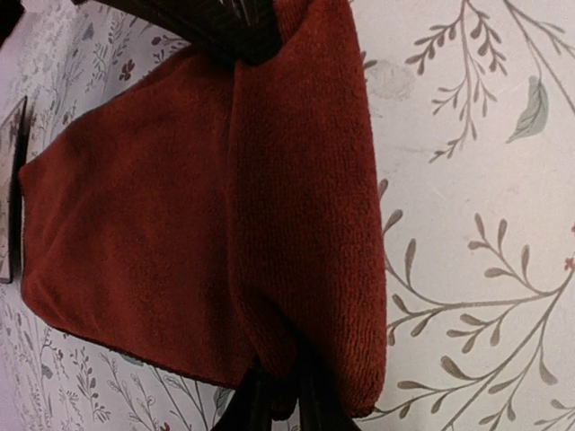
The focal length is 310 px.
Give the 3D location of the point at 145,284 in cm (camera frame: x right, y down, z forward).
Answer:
(-6.1, 3.2, 12.2)

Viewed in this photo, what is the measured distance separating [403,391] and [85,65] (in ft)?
1.00

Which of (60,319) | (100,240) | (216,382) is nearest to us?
(216,382)

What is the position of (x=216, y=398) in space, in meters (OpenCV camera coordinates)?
(-0.031, 0.084, 0.118)

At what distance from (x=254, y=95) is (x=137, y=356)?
0.427 feet

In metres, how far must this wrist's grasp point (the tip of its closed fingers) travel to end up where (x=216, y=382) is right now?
0.04

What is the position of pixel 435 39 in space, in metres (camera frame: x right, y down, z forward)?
(0.055, -0.063, 0.090)

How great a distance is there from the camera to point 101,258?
0.455 feet

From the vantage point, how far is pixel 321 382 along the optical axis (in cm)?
7.3

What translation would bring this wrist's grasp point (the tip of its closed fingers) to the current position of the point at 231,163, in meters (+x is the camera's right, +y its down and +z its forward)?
(-0.018, -0.067, 0.003)

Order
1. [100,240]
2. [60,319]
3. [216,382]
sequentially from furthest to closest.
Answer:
1. [60,319]
2. [100,240]
3. [216,382]

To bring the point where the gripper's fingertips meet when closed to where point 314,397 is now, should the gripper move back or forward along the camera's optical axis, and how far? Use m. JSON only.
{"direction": "back", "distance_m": 0.027}

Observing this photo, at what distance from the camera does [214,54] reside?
99mm

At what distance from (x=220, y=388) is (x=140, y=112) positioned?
0.13 m

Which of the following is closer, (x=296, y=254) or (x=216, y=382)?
(x=296, y=254)

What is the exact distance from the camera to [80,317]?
0.15m

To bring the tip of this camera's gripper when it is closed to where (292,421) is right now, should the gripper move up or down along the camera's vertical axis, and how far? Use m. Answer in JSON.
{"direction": "down", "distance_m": 0.031}

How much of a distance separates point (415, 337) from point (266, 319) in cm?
4.8

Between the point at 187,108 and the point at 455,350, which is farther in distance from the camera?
the point at 187,108

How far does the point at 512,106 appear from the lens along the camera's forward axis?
0.08m

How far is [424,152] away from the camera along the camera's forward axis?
0.09 m

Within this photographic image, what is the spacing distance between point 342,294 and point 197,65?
0.10 m

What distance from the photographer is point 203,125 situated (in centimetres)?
11.3

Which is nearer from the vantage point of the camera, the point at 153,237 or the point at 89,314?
the point at 153,237

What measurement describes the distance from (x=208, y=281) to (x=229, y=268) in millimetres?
18

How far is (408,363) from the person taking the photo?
87mm

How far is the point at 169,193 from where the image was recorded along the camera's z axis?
0.12 m
